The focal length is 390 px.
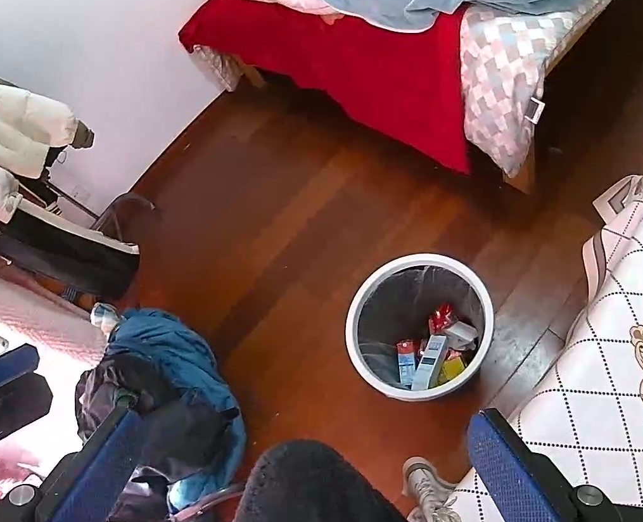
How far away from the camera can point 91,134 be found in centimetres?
116.7

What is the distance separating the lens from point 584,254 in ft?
1.746

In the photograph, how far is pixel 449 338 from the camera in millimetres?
733

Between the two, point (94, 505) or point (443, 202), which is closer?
point (94, 505)

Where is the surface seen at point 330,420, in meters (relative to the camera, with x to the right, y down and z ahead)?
(0.023, 0.366, 0.853)

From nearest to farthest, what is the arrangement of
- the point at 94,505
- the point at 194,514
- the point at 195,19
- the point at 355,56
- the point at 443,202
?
the point at 94,505, the point at 194,514, the point at 355,56, the point at 443,202, the point at 195,19

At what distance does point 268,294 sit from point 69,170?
1165 millimetres

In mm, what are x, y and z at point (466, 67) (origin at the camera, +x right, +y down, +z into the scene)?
(288, -389, 673)

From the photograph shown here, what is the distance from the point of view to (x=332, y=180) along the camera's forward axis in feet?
4.021

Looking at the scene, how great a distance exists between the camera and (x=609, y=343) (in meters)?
0.322

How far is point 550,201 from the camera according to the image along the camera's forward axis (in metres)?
0.874

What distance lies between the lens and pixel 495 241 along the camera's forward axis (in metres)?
0.896

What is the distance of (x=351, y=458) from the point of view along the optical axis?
786 millimetres

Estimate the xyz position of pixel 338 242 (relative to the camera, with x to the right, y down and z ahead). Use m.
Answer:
(0.048, -0.051, 1.095)

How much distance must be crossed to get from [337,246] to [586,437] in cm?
85.7

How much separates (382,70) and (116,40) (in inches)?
47.01

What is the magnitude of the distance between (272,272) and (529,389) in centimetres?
76.7

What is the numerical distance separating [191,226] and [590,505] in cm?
149.4

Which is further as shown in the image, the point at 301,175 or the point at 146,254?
the point at 146,254

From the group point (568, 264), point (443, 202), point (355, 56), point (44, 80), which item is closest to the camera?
point (568, 264)

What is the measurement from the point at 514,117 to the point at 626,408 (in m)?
0.559

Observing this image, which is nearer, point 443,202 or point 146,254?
point 443,202

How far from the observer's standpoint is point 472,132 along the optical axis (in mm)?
780
